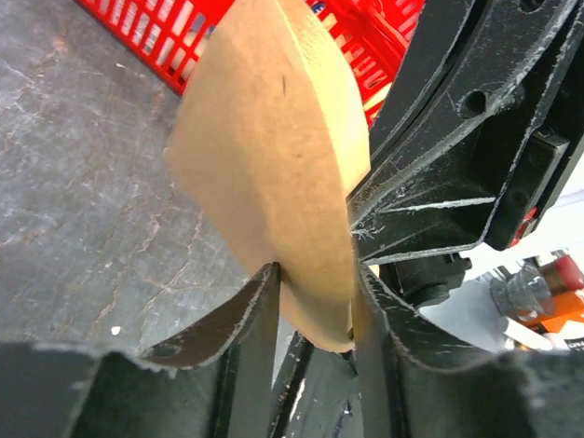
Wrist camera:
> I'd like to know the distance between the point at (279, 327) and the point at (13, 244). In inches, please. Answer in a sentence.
The distance from the point at (279, 327) to the point at (13, 244) is 9.6 in.
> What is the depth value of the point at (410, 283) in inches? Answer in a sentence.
The point at (410, 283) lies at roughly 16.8 in from the camera.
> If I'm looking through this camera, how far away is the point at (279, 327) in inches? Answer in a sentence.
The distance from the camera to the point at (279, 327) is 16.8 in.
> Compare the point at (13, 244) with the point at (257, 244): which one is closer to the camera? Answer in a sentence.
Looking at the point at (13, 244) and the point at (257, 244), what sits nearer the lens is the point at (257, 244).
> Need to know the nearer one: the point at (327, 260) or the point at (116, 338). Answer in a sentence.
Of the point at (327, 260) and the point at (116, 338), the lower depth value goes to the point at (327, 260).
